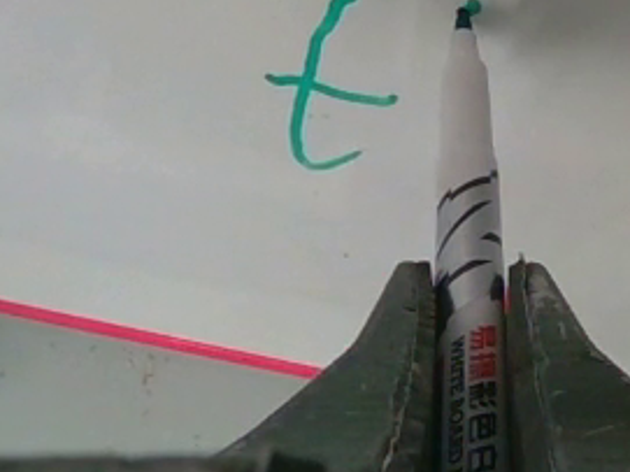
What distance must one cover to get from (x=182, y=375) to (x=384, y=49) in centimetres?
15.4

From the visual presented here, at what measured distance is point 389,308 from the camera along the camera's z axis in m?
0.120

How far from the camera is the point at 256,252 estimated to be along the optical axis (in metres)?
0.248

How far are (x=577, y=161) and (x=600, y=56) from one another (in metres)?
0.028

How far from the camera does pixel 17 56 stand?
0.213 metres

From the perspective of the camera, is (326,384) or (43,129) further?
(43,129)

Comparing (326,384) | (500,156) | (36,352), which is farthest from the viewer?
(36,352)

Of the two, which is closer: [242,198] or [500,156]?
[500,156]

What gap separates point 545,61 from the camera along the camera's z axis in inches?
7.05

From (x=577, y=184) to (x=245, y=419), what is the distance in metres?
0.145

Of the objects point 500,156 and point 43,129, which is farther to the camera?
point 43,129

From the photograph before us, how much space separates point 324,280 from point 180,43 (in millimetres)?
76

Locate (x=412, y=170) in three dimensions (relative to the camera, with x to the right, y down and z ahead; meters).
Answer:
(0.021, -0.014, 0.212)

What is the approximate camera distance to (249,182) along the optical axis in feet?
0.745

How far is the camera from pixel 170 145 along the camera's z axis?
0.224 metres

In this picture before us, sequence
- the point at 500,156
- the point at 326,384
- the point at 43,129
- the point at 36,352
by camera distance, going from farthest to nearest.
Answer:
the point at 36,352 → the point at 43,129 → the point at 500,156 → the point at 326,384

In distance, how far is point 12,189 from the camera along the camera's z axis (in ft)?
0.817

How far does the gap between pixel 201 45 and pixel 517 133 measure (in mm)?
64

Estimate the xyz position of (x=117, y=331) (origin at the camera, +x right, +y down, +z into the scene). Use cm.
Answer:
(-5.3, 2.6, 29.2)

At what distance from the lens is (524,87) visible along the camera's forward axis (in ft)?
0.607

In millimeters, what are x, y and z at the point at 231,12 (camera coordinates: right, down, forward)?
(-15, -42, 189)

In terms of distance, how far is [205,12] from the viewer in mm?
191

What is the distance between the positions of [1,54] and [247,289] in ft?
0.275
